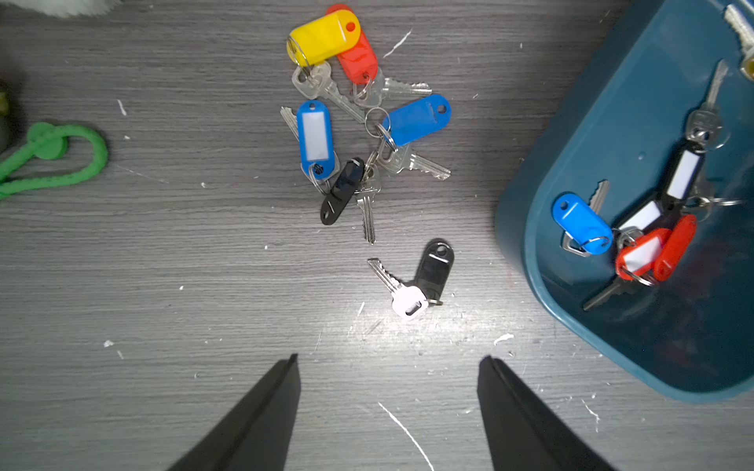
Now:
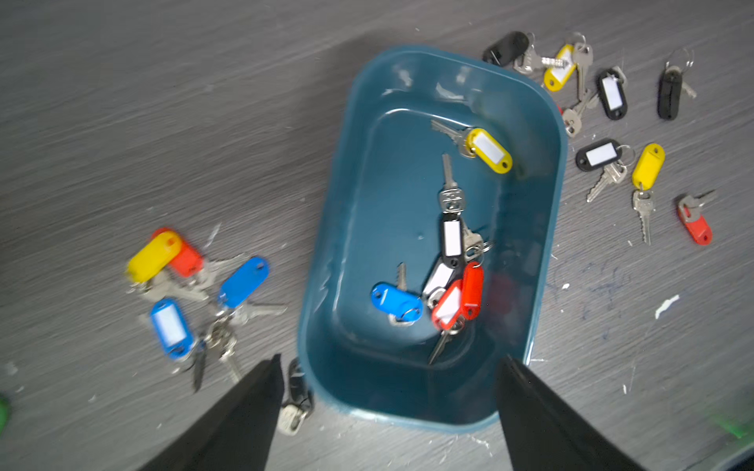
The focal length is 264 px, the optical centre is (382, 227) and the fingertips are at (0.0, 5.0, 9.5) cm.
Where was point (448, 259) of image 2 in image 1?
[667, 198]
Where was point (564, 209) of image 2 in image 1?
out of view
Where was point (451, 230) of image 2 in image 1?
[685, 164]
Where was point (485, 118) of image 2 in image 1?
out of view
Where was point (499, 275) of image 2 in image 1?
[719, 242]
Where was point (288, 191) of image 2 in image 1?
[508, 25]
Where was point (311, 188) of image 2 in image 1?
[537, 35]
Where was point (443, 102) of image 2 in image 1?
out of view
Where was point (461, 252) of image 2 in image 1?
[683, 197]
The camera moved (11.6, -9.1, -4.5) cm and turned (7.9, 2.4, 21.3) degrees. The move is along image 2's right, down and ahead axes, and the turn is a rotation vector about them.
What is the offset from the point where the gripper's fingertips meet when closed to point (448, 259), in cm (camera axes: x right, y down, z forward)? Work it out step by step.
In image 1: (667, 198)
Lens distortion: small
Corrected for the turn = (667, 198) rotated by (-7.9, -2.4, -21.3) degrees = (615, 142)
Shift in x = 615 - 448 = 167 px
Pixels from centre = 615 - 382 = 233 px
Depth = (focal length * move right - pixels from centre * move ahead) / shift = (264 * 11.6 - 233 * (-4.5)) / 167 = (3062.4 - (-1048.5)) / 167 = 4110.9 / 167 = 24.6 cm
Right of the camera ~ 6.2 cm
Down from the camera ~ 2.7 cm
From the fingertips = (right, down, depth) - fingertips = (6.2, 2.7, 24.6) - (0.0, 5.0, 9.5) = (6.2, -2.3, 15.1) cm
Between the fingers? no
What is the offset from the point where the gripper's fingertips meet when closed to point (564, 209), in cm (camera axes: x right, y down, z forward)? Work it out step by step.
In image 1: out of view, so can't triangulate
Depth by eye ~ 26.3 cm
Right of the camera = (x - centre x) * depth / focal length = (564 - 382) * 26.3 / 264 = 18.1 cm
Down from the camera = (y - centre y) * depth / focal length = (209 - 227) * 26.3 / 264 = -1.8 cm
From the fingertips = (right, down, depth) - fingertips = (18.1, -1.8, 26.3) - (0.0, 5.0, 9.5) = (18.1, -6.8, 16.8) cm
Between the fingers? no
